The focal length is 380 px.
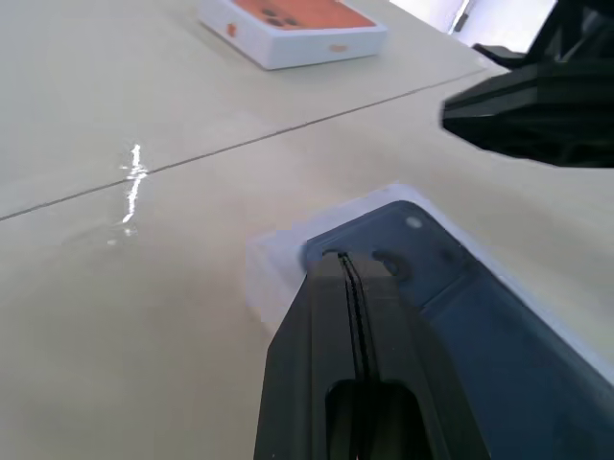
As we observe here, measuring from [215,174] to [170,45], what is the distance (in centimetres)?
15.9

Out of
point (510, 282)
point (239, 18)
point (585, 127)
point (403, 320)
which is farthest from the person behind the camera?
point (239, 18)

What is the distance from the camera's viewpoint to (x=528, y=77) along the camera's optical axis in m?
0.124

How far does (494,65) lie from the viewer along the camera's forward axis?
1.784ft

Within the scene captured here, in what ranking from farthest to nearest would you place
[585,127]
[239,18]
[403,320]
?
[239,18]
[585,127]
[403,320]

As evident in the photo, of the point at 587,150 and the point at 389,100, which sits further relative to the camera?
the point at 389,100

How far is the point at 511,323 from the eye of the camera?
13.6 cm

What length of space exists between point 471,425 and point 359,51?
15.80 inches

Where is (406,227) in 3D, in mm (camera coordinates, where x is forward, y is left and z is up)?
(158, -41, 2)

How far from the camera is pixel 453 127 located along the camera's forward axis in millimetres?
138

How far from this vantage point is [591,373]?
130 mm

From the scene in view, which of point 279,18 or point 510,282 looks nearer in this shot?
point 510,282

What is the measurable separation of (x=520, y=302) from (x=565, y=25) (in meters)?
1.167

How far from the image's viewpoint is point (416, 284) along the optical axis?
0.453 feet

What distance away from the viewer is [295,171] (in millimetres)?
229

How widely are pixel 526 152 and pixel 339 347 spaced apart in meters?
0.119

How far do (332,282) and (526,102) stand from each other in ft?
0.316

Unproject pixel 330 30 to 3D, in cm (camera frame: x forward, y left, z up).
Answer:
(34.5, -2.2, 18.6)

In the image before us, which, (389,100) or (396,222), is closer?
(396,222)

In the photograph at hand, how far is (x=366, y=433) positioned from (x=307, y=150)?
0.673ft

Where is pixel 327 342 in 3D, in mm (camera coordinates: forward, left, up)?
(63, -3, -18)

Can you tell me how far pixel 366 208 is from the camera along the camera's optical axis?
0.163 metres

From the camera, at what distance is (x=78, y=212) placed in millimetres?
163
